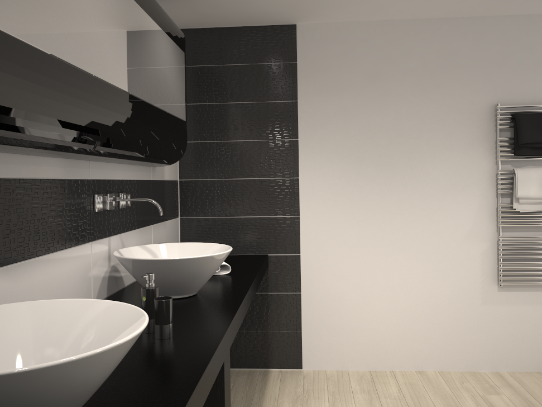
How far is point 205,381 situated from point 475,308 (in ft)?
8.86

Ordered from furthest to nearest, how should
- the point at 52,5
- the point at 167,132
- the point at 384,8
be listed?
the point at 384,8, the point at 167,132, the point at 52,5

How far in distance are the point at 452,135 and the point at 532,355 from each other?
1659 mm

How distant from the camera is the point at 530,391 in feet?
10.6

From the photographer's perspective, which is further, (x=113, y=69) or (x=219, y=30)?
(x=219, y=30)

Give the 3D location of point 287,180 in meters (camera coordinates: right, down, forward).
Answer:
(0.12, -0.17, 3.61)

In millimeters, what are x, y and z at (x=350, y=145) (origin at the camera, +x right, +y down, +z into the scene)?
(579, -419, 3570)

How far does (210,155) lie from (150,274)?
195cm

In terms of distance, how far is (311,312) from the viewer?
3.65 meters

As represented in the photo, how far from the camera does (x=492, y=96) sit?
3.48m

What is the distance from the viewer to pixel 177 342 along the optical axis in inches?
65.8

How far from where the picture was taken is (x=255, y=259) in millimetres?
3446

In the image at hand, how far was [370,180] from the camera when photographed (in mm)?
3570

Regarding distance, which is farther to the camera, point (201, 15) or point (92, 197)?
point (201, 15)

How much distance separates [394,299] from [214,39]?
2.30 m

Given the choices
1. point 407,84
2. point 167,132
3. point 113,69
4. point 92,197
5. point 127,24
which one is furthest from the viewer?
point 407,84

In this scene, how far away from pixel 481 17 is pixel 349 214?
5.54ft

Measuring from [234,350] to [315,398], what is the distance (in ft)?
2.49

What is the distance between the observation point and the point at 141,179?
9.42ft

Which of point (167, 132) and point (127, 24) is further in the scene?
point (167, 132)

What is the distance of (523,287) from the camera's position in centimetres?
352

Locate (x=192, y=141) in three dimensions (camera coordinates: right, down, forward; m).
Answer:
(-0.58, -0.46, 3.65)

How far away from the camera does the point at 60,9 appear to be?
1.40m
